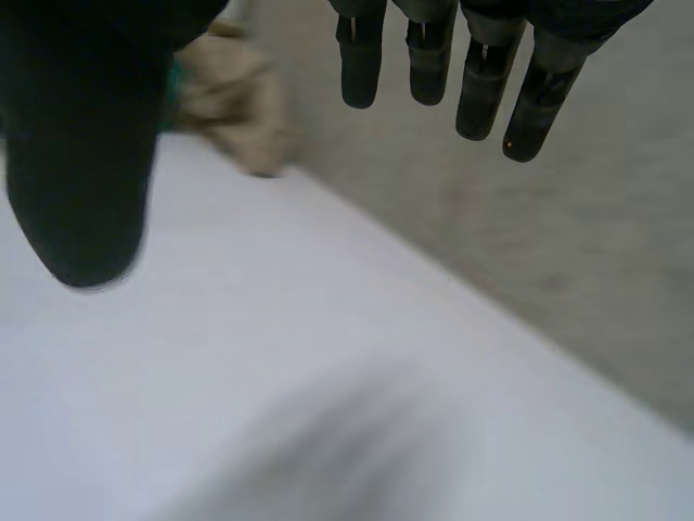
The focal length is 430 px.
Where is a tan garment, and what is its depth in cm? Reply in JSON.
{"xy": [233, 102], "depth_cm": 69.8}
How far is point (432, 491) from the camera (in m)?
0.269
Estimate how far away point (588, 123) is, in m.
0.535
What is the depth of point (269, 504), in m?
0.219
